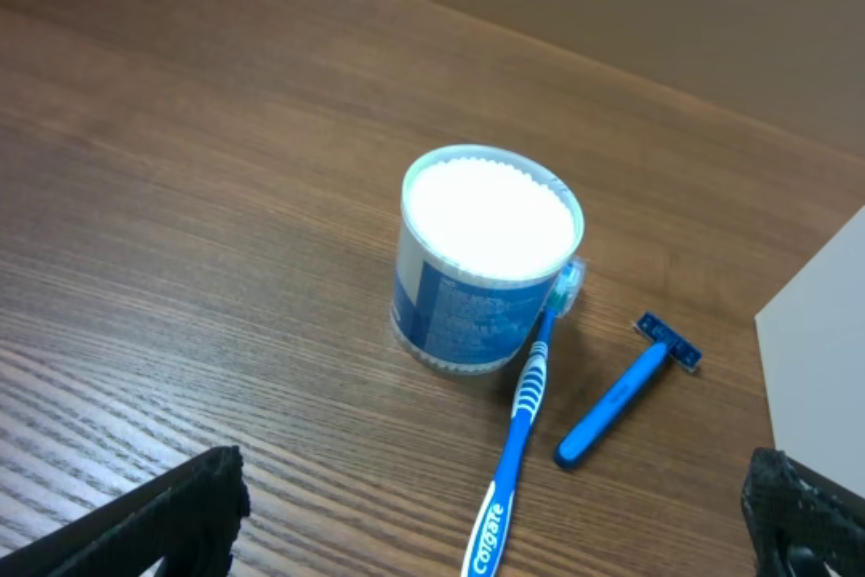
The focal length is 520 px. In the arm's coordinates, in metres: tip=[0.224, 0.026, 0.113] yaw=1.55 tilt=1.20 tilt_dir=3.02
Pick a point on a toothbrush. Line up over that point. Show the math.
Toothbrush: at (521, 441)
Going straight down, the gripper lands: below the picture
Gap right in the picture ≈ 0.044 m
Gap up in the picture ≈ 0.070 m
Picture right, in the arm's axes = (cos(yaw), sin(yaw)) = (cos(1.55), sin(1.55)) = (0.021, 1.000)
Picture up, in the arm's axes = (-sin(yaw), cos(yaw)) = (-1.000, 0.021)
Move = gap right × picture right + gap up × picture up = 0.044 × (0.021, 1.000) + 0.070 × (-1.000, 0.021) = (-0.069, 0.045) m
New position = tip + move = (0.224, 0.026) + (-0.069, 0.045) = (0.155, 0.071) m
Distance to move = √((-0.069)² + 0.045²) = 0.082 m
Lined up to begin with (within 0.02 m)? 0.082 ≥ 0.02, so no
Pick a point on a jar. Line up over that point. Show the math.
Jar: at (484, 255)
Going straight down, the gripper lands: below the picture
Gap right in the picture ≈ 0.010 m
Gap up in the picture ≈ 0.116 m
Picture right, in the arm's axes = (cos(yaw), sin(yaw)) = (cos(1.55), sin(1.55)) = (0.021, 1.000)
Picture up, in the arm's axes = (-sin(yaw), cos(yaw)) = (-1.000, 0.021)
Move = gap right × picture right + gap up × picture up = 0.010 × (0.021, 1.000) + 0.116 × (-1.000, 0.021) = (-0.116, 0.012) m
New position = tip + move = (0.224, 0.026) + (-0.116, 0.012) = (0.108, 0.038) m
Distance to move = √((-0.116)² + 0.012²) = 0.117 m
Lined up to begin with (within 0.02 m)? 0.117 ≥ 0.02, so no
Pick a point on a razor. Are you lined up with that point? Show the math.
Razor: at (627, 387)
Going straight down, the gripper lands: below the picture
Gap right in the picture ≈ 0.101 m
Gap up in the picture ≈ 0.105 m
Picture right, in the arm's axes = (cos(yaw), sin(yaw)) = (cos(1.55), sin(1.55)) = (0.021, 1.000)
Picture up, in the arm's axes = (-sin(yaw), cos(yaw)) = (-1.000, 0.021)
Move = gap right × picture right + gap up × picture up = 0.101 × (0.021, 1.000) + 0.105 × (-1.000, 0.021) = (-0.103, 0.103) m
New position = tip + move = (0.224, 0.026) + (-0.103, 0.103) = (0.121, 0.129) m
Distance to move = √((-0.103)² + 0.103²) = 0.146 m
Lined up (within 0.02 m)? 0.146 ≥ 0.02, so no
